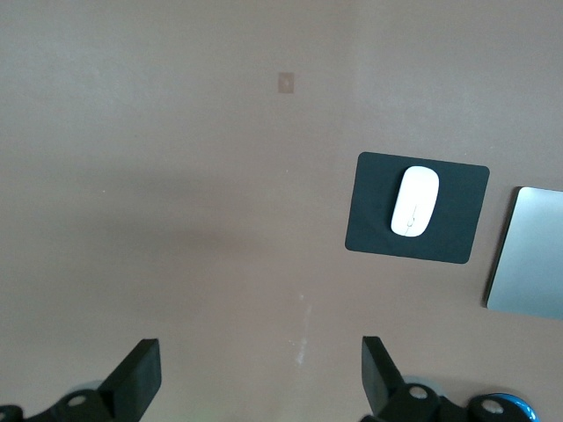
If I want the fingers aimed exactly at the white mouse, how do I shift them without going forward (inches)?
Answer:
right 8.5, then up 2.4
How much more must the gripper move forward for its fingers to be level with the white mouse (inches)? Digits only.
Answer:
14.7
